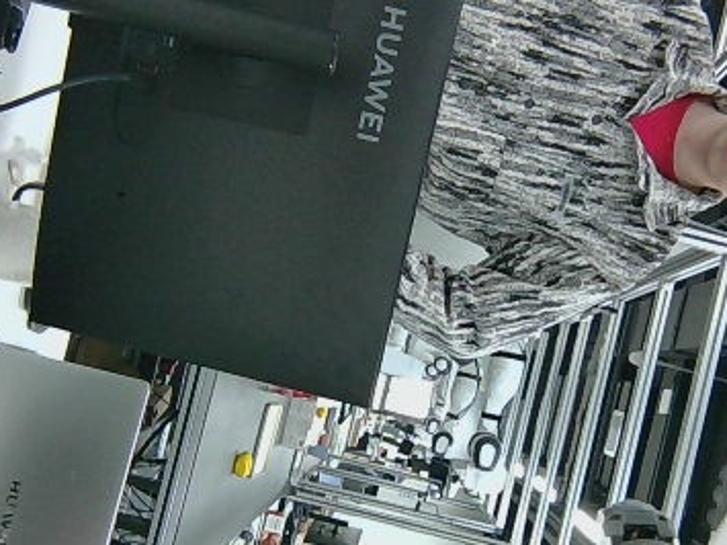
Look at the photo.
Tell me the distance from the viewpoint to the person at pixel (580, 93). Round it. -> Estimated at 134 cm.
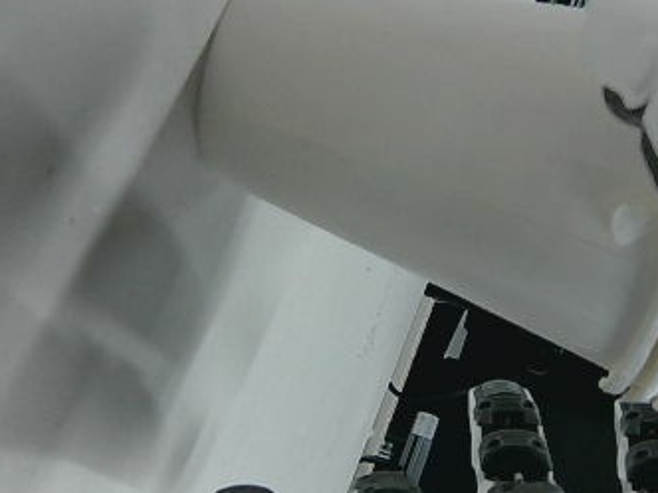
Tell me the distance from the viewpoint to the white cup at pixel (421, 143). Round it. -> Estimated at 18 cm.
